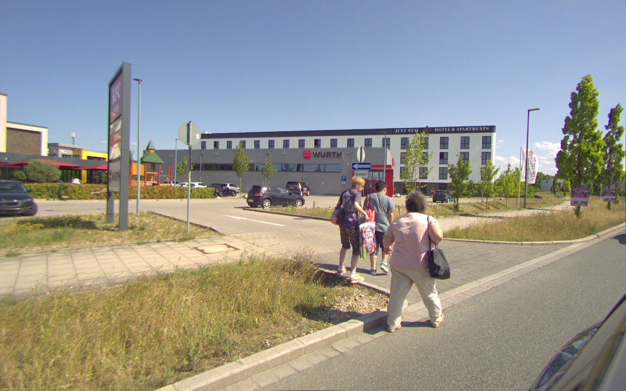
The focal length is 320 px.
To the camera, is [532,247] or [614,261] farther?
[532,247]

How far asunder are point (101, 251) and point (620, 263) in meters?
10.9

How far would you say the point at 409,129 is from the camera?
235ft

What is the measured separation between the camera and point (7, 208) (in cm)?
1226

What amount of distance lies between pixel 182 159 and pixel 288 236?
152 ft

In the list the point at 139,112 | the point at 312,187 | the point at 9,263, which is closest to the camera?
the point at 9,263

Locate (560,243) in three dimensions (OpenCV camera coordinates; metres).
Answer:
(7.01, 1.40, 9.02)

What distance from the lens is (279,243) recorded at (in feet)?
26.1

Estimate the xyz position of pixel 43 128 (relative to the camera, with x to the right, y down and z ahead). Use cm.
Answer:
(-2897, -669, 3533)

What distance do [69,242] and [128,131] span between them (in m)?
3.19

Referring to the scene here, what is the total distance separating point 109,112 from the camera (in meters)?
10.4

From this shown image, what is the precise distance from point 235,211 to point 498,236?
40.6 feet

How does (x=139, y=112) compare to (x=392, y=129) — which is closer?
(x=139, y=112)

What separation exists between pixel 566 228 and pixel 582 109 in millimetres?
8135

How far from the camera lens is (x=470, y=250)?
7.91 meters

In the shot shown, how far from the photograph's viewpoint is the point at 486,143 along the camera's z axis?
67.2 metres

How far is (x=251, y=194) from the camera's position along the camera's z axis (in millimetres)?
20581

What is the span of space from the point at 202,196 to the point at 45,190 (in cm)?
1162

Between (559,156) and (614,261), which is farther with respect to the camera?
(559,156)

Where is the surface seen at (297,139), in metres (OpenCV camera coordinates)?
(-2.84, -12.48, 79.95)

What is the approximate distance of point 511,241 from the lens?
29.9 feet

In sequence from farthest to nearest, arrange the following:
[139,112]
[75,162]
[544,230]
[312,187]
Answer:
[312,187] → [75,162] → [139,112] → [544,230]

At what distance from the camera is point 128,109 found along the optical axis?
8.72m
